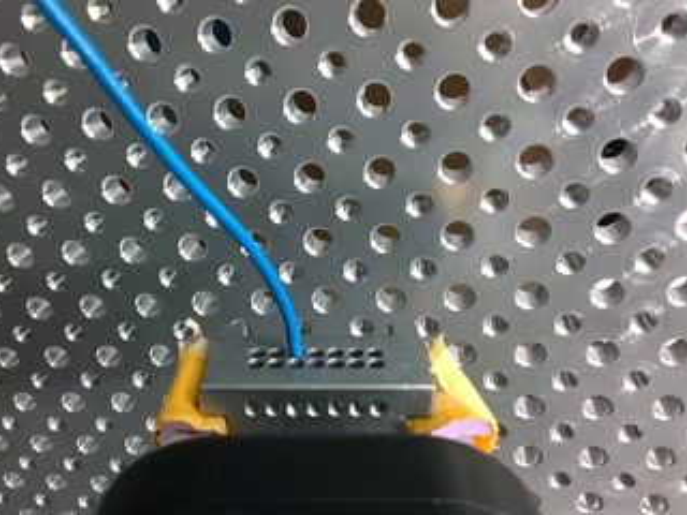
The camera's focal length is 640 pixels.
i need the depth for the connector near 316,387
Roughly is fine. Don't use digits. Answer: Eleven centimetres
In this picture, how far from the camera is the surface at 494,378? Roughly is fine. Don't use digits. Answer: Twenty-one centimetres
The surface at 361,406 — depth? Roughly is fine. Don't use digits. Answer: Eleven centimetres
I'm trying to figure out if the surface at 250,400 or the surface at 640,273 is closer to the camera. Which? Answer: The surface at 250,400
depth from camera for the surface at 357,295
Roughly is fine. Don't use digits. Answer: Twenty centimetres
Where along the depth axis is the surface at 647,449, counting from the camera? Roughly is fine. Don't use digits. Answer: Twenty-one centimetres
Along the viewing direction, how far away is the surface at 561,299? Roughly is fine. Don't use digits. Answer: Nineteen centimetres
